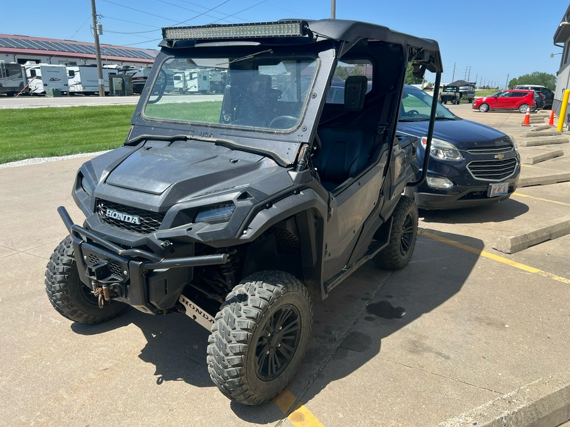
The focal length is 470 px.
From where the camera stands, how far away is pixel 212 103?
3.48 metres

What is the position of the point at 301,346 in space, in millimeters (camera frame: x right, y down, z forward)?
(104, 857, 2992)

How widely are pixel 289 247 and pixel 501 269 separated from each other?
116 inches

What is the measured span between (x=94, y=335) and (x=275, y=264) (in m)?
1.53

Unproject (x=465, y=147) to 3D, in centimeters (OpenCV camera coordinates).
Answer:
(251, -92, 647)

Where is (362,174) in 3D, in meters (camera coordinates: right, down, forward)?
(0.61, -0.31, 3.64)

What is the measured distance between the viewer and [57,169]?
923 centimetres

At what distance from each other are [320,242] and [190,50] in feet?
5.91

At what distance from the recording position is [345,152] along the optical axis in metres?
4.30

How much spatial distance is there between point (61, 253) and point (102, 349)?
0.75m

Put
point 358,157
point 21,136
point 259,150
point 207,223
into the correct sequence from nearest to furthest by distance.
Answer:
point 207,223
point 259,150
point 358,157
point 21,136

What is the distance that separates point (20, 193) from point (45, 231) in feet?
7.17

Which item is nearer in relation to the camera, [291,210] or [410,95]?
[291,210]

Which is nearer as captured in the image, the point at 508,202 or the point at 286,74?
the point at 286,74

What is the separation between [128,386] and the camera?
2980 mm

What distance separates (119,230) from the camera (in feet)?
8.99

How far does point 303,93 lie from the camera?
3.07 meters

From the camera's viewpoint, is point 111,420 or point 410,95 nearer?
point 111,420

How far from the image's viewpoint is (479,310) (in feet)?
13.4

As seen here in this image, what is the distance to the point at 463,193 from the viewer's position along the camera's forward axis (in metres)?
6.40

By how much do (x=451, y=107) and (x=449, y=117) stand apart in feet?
98.8

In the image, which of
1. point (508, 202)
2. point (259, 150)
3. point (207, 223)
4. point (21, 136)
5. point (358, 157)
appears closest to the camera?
point (207, 223)

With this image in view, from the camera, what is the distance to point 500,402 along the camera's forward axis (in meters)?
2.69
